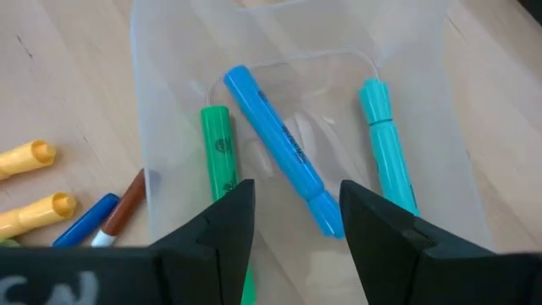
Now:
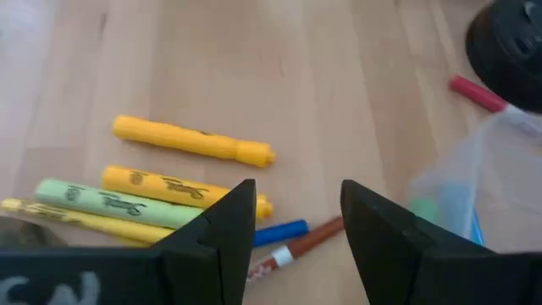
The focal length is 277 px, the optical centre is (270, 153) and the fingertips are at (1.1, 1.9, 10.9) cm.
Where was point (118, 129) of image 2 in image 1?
out of view
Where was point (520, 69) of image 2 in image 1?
out of view
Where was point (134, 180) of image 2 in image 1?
out of view
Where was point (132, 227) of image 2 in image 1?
out of view
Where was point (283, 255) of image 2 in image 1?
[99, 239]
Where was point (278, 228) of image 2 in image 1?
[88, 213]
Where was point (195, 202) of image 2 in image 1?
out of view
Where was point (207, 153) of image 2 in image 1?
out of view
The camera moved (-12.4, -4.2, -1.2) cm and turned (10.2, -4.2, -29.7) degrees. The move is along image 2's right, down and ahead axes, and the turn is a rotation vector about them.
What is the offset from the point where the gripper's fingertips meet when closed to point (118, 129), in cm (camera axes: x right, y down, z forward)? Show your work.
Match in image 1: out of view, so can't triangulate
Depth by eye ≈ 20.4 cm
Right of the camera = (x − centre x) × depth ÷ focal length = (118 − 270) × 20.4 ÷ 277 = -11.2 cm
Down from the camera = (y − centre y) × depth ÷ focal length = (129 − 153) × 20.4 ÷ 277 = -1.8 cm
From the fingertips = (right, down, depth) − fingertips = (-11.2, -1.8, 20.4) − (1.1, 1.9, 10.9) = (-12.3, -3.7, 9.5) cm
Between the fingers? no
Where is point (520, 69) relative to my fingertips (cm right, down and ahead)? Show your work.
Match in image 1: out of view, so can't triangulate
Depth by eye ≈ 22.9 cm
Right of the camera ≈ 21.0 cm
Down from the camera ≈ -7.1 cm
From the fingertips = (right, down, depth) − fingertips = (21.0, -7.1, 22.9) − (1.1, 1.9, 10.9) = (19.9, -9.0, 12.0) cm
Between the fingers? no
